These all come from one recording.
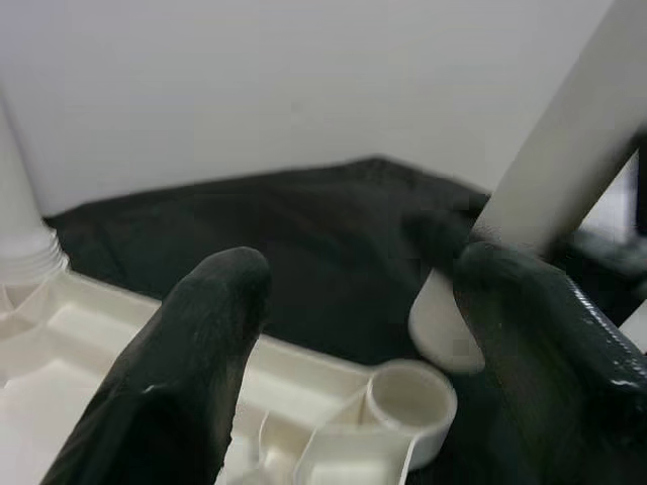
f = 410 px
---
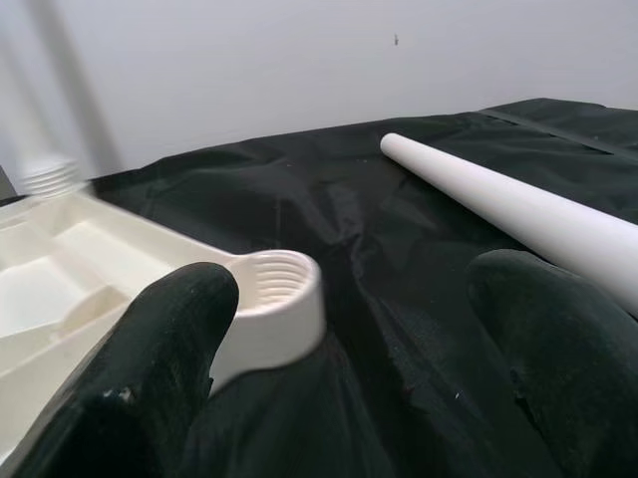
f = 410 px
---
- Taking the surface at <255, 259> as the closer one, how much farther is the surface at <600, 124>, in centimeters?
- around 23.8 cm
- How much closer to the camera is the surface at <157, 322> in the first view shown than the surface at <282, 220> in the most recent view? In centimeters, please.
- 23.4 cm
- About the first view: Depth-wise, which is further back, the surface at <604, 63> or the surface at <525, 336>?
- the surface at <604, 63>
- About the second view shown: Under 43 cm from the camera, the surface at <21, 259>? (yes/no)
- yes
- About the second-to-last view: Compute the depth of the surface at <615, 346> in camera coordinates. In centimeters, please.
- around 6.0 cm
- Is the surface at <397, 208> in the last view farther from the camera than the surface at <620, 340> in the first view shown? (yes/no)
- yes
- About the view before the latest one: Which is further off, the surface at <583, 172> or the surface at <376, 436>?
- the surface at <376, 436>
